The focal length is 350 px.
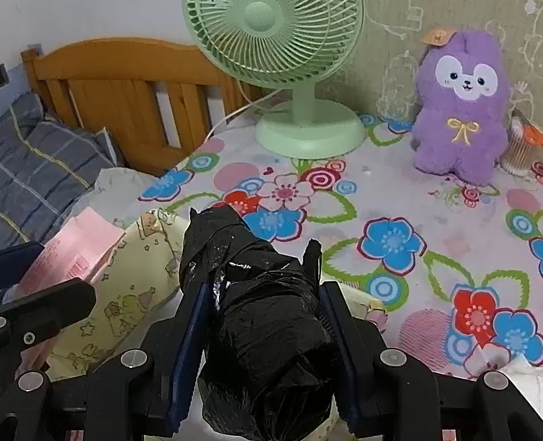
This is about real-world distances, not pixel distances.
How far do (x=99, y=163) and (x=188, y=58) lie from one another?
1.336 ft

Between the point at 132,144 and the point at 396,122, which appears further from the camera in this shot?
the point at 132,144

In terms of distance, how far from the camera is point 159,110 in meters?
0.836

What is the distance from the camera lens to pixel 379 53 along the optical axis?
508 millimetres

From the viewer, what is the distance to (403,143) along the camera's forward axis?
0.508 meters

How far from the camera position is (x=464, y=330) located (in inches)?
10.88

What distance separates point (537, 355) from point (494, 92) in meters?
0.331

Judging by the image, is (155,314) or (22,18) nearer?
(155,314)

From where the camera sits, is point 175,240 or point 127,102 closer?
point 175,240

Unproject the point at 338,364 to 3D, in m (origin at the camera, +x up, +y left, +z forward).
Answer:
(-0.035, -0.017, 0.080)

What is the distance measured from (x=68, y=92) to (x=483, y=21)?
3.785ft

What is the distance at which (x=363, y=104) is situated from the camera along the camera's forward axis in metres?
0.584

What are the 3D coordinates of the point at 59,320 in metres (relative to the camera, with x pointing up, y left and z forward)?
(-0.040, 0.082, 0.114)

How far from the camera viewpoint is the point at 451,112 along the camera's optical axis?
1.308ft

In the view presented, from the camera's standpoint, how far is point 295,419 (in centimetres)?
8.1

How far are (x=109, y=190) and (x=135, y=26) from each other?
404mm

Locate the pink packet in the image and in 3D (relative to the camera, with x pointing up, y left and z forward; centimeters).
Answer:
(78, 249), at (-1.4, 8.9, 14.4)

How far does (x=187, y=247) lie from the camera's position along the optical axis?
14.1 centimetres
